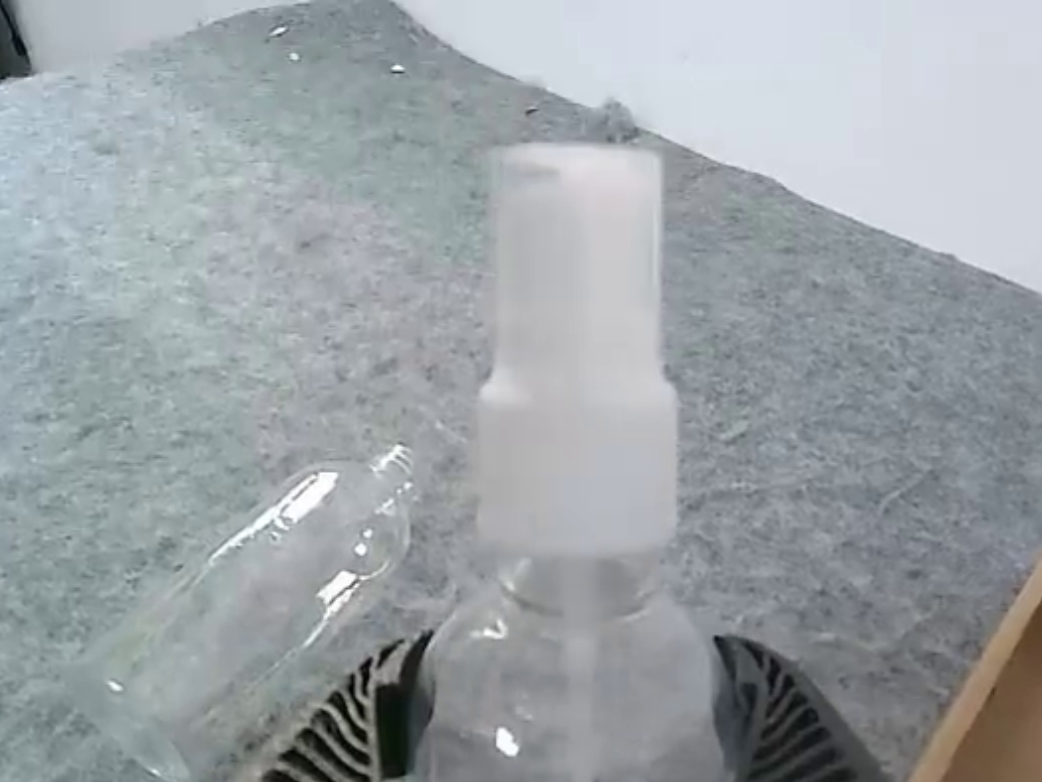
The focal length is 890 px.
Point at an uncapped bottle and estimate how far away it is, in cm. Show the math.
Pixel: (260, 606)
Edges: (117, 741), (409, 449)
Span in the image = √((409 - 117)² + (741 - 449)²) = 413 px
Physical span ≈ 12.6 cm
Depth = focal length · physical span / span in the image = 890 · 12.6 / 413 = 27.2 cm
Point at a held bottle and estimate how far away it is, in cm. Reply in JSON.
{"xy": [499, 745], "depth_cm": 10.9}
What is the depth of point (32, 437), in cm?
31.0
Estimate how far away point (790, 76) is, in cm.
44.6
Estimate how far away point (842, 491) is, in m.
0.32
